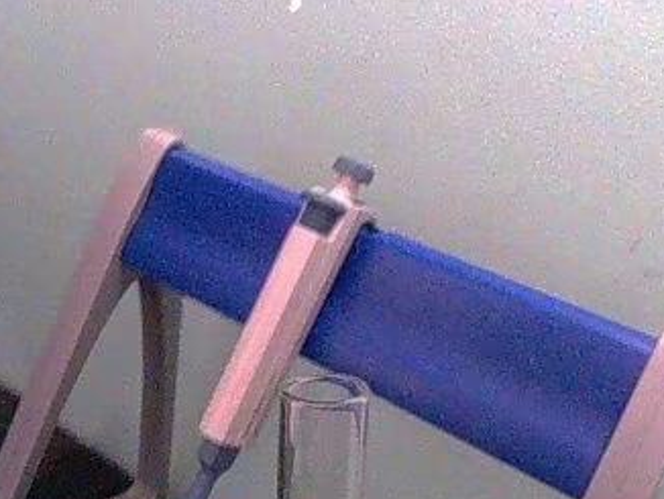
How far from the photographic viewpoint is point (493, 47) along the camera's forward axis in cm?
44.0

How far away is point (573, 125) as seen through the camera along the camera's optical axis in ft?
1.39

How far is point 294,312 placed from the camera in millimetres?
343

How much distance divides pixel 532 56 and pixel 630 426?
213mm

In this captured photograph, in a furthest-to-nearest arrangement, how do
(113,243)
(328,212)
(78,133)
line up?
(78,133) → (113,243) → (328,212)

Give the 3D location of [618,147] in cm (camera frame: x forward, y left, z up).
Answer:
(41.3, -14.2, 5.0)

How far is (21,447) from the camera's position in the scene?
0.42 metres

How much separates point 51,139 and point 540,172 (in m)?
0.38

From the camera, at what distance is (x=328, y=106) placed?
1.621ft

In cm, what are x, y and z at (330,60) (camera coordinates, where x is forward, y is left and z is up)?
(49.0, 0.1, 11.4)

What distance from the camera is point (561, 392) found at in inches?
12.39

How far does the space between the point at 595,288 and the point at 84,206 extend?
14.87 inches

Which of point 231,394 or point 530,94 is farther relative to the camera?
point 530,94

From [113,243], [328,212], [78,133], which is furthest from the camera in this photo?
[78,133]

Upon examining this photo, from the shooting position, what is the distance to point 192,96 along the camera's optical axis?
1.792ft

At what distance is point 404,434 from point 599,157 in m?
0.19

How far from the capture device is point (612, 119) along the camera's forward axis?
0.41 metres

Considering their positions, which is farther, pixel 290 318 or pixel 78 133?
pixel 78 133

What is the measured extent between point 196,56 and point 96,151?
11.5cm

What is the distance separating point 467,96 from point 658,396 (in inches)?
8.29

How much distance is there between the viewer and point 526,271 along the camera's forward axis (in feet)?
1.44

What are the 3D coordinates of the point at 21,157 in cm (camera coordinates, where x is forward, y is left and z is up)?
(63.7, 25.1, 7.4)

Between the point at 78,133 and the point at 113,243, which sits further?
the point at 78,133
